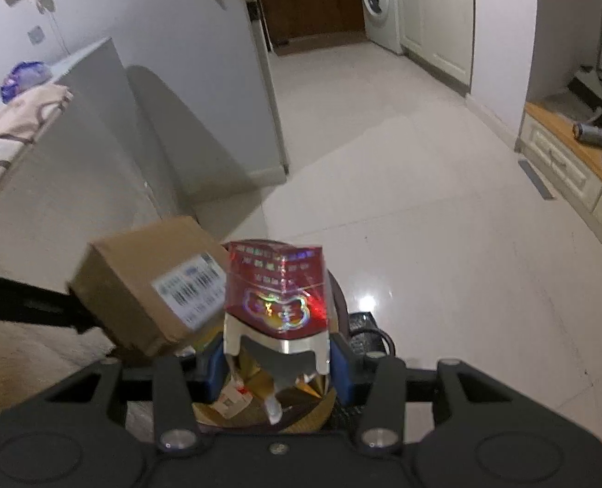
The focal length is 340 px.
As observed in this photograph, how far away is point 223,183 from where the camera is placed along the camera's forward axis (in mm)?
1308

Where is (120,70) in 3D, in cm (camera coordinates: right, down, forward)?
(-49.1, -48.9, 77.0)

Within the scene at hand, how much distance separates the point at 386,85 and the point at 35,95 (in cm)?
190.5

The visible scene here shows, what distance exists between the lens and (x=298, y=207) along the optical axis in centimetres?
125.4

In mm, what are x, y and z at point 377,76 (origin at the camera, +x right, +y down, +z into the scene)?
(505, -1080, 1996)

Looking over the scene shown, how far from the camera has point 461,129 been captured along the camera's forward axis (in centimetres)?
148.6

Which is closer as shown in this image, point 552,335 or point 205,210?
point 552,335

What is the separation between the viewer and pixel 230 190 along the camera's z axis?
1.34 metres

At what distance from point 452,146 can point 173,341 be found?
1507 mm

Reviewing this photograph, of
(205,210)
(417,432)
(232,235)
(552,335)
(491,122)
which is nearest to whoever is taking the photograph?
(417,432)

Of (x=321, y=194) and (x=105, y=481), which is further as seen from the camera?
(x=321, y=194)

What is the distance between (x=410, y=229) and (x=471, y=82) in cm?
107.2

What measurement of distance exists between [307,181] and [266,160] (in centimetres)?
18.2

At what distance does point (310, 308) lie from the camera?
0.13 meters

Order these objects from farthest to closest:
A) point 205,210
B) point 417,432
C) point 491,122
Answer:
1. point 491,122
2. point 205,210
3. point 417,432

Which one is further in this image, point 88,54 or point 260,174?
point 260,174

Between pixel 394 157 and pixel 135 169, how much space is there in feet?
3.38

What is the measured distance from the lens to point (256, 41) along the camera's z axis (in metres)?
0.96

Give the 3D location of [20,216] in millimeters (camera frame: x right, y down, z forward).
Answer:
(-364, -40, 336)

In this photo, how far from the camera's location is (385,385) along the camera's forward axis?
0.08 metres

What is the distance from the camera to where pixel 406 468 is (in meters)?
0.05

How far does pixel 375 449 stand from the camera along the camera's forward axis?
0.172ft

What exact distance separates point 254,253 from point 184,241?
146 mm
